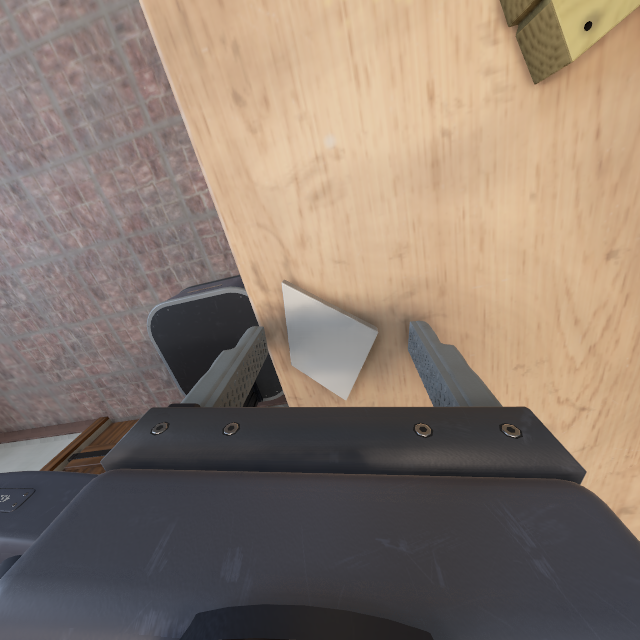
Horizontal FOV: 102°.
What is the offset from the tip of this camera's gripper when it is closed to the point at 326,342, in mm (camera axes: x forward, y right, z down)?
(10, -5, 4)

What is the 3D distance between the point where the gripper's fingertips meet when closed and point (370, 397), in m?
0.07

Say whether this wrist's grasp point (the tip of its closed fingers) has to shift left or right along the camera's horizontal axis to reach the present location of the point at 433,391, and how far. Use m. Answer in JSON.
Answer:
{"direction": "right", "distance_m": 0.040}

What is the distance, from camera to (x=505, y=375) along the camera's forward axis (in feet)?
0.60

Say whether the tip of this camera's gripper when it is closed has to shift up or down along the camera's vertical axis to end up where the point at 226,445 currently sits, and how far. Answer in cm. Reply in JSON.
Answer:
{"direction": "down", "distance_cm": 2.1}

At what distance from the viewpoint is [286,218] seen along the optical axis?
0.15m

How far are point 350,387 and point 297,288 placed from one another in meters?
0.08

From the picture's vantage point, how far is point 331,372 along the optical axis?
0.600ft

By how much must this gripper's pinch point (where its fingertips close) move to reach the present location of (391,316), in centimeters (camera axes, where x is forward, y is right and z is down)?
(0.7, 3.7, -1.3)

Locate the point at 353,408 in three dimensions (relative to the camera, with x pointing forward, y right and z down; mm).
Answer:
(74, 10, 25)

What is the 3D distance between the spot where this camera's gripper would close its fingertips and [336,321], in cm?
1.1

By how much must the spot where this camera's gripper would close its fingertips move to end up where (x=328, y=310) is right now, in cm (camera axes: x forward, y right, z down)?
(0.0, -0.4, -1.7)

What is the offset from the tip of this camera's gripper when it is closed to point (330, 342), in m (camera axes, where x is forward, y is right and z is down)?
(0.010, -0.003, 0.004)

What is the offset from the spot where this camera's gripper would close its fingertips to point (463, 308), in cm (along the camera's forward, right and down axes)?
(0.1, 8.1, -1.8)

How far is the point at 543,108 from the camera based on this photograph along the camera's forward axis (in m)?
0.12

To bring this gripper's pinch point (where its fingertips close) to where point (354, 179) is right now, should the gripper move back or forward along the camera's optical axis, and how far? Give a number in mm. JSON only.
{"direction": "back", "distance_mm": 23}

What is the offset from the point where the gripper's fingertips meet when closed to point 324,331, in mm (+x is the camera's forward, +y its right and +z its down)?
(7, -7, -4)

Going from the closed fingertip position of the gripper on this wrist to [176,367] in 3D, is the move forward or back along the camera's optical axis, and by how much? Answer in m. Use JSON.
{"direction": "forward", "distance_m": 0.832}

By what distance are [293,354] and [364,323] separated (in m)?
0.05

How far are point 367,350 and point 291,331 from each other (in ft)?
0.17
